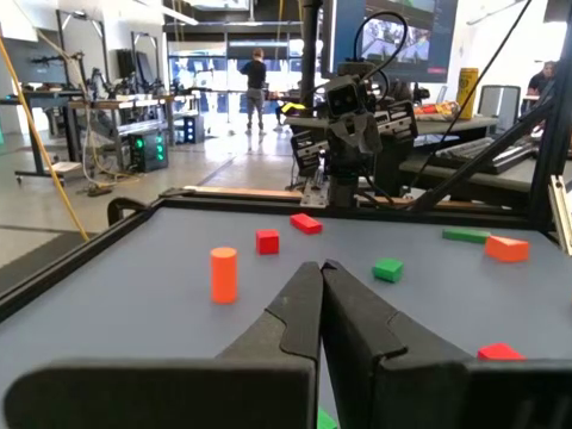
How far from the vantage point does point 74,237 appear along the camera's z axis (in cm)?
302.8

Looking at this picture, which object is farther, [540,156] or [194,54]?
[194,54]

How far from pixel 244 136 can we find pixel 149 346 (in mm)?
5868

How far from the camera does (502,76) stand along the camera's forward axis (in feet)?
12.558

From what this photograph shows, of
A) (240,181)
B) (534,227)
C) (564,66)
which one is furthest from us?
(240,181)

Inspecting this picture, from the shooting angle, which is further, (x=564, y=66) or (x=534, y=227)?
(x=534, y=227)

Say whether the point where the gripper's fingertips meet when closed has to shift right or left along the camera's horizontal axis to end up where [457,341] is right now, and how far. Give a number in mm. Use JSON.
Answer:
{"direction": "right", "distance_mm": 167}

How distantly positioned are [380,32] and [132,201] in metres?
0.904

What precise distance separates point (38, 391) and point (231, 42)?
19.905 feet

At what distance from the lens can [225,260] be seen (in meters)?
0.441

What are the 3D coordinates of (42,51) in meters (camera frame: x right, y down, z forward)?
(-2.944, -1.965, 4.609)

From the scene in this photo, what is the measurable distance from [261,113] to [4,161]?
3.715m

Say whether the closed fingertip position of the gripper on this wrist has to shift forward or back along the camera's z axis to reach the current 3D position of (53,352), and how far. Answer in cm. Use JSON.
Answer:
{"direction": "forward", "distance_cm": 26.0}

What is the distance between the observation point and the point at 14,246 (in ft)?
9.238

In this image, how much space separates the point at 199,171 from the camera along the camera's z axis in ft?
15.727

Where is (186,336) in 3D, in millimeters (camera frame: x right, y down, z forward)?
(-103, 127, 398)

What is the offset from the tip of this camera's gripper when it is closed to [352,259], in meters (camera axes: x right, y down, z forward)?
(0.090, 0.047, 0.472)

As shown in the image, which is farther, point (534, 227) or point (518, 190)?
point (518, 190)

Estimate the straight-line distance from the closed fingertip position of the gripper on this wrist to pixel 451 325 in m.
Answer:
0.373

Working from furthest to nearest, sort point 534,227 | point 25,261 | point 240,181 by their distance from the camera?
1. point 240,181
2. point 25,261
3. point 534,227

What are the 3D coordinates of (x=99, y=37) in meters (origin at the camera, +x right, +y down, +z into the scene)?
(-2.411, -2.287, 4.949)

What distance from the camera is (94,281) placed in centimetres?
50.4

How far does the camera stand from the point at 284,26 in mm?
5426

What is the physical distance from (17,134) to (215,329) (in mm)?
7608

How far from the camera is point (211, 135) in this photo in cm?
594.1

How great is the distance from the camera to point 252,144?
226.98 inches

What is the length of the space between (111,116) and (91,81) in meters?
0.458
